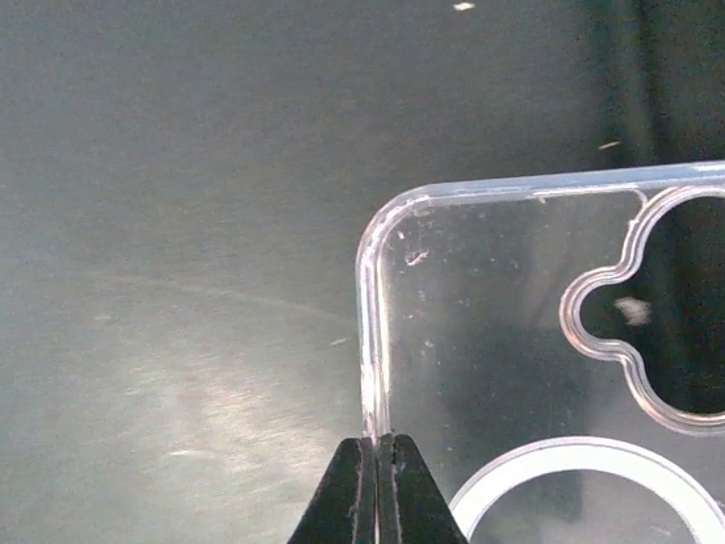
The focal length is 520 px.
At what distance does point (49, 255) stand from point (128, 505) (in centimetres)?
7.6

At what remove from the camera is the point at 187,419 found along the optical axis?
138 mm

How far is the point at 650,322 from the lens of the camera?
107mm

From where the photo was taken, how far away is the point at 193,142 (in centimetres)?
13.9

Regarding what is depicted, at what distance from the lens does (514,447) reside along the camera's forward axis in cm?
11.3

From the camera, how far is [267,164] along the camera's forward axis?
133 mm

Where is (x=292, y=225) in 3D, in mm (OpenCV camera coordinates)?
(-18, -12, 131)

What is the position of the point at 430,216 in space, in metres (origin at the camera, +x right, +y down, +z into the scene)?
(0.015, -0.013, 0.118)

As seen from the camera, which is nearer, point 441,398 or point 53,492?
point 441,398

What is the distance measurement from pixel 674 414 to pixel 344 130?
9.8cm

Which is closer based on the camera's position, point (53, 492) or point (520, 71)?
point (520, 71)

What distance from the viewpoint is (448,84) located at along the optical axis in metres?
0.122

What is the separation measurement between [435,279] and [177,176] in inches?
2.98

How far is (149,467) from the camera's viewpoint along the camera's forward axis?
0.141 metres

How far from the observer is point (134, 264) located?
0.467 feet

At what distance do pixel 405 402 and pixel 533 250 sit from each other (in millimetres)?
45

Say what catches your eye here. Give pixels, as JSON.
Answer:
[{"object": "clear case", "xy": [564, 389]}]
